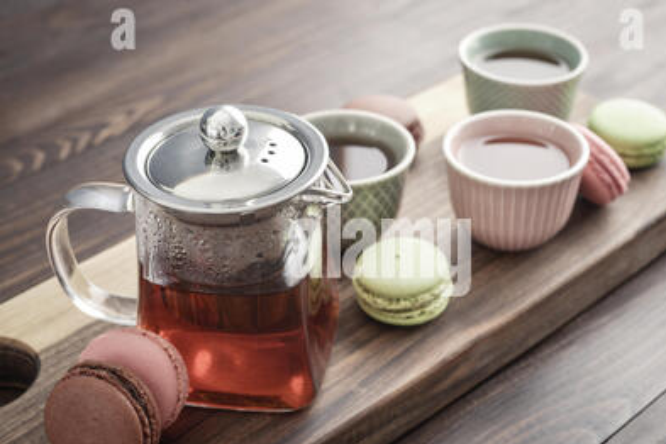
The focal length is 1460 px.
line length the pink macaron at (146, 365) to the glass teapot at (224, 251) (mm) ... 60
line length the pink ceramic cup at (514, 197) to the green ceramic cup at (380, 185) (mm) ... 65
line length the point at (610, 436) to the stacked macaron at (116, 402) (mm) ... 226
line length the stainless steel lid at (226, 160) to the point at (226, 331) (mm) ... 75
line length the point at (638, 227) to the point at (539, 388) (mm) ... 112
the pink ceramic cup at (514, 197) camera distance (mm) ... 701
